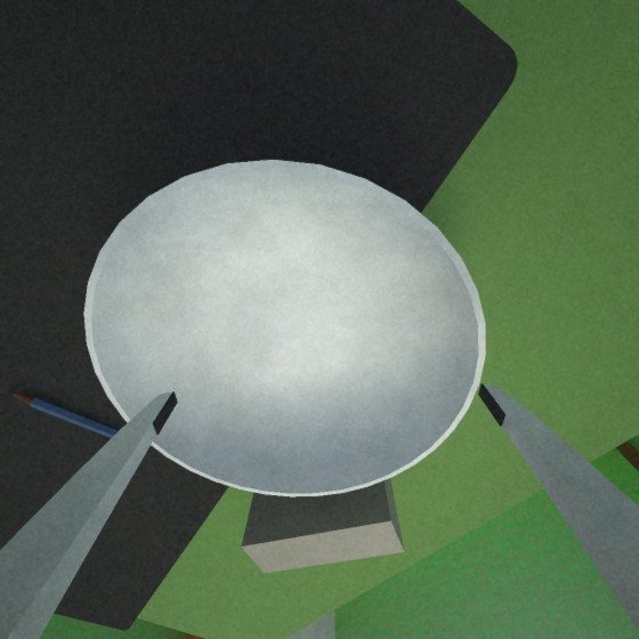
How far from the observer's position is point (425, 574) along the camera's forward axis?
163.5 cm

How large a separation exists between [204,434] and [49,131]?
174 millimetres

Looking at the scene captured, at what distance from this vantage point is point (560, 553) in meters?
1.505

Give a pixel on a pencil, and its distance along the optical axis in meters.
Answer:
(67, 414), 0.222 meters

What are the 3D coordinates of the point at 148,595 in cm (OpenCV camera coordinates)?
(-20.2, 32.6, 36.3)

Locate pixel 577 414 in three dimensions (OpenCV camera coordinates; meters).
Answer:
(0.181, 0.067, 0.215)

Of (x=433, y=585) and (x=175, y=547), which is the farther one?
(x=433, y=585)

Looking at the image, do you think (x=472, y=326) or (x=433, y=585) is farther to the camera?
(x=433, y=585)

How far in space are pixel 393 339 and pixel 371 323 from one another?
16 millimetres

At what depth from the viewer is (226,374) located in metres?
0.197

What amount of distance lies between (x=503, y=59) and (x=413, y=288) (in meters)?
0.100

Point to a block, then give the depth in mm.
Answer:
[322,527], 203 mm

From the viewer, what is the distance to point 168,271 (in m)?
0.152

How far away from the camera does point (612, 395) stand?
0.677 ft

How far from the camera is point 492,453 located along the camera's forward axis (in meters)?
0.236

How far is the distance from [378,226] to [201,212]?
3.01 inches

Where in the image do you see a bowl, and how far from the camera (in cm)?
[286, 326], 18.5 cm

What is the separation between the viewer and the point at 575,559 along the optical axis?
152.4cm

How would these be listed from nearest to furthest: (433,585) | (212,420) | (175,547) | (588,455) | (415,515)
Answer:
(212,420) < (588,455) < (415,515) < (175,547) < (433,585)

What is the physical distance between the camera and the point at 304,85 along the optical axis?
0.134m
